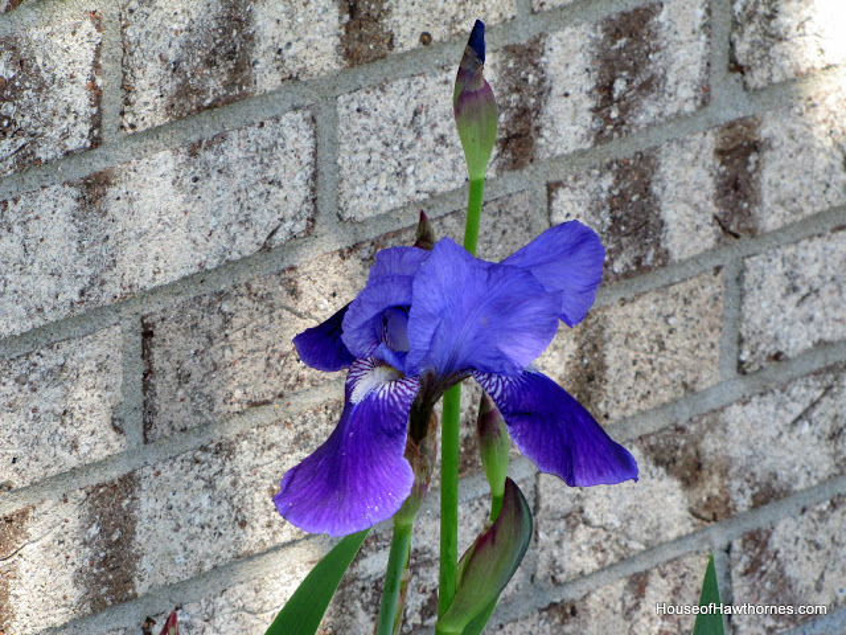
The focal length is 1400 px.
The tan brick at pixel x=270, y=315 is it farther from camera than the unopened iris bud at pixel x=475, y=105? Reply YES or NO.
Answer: YES
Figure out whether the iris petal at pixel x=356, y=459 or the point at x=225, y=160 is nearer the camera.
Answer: iris petal at pixel x=356, y=459
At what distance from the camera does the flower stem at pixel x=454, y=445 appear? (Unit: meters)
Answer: 0.493
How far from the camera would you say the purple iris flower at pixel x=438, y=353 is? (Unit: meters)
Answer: 0.488
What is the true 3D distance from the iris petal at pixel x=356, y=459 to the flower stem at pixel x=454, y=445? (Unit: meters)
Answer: 0.039
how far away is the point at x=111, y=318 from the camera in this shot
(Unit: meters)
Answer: 0.633
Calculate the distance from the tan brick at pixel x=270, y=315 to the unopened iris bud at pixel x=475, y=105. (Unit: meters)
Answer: 0.206
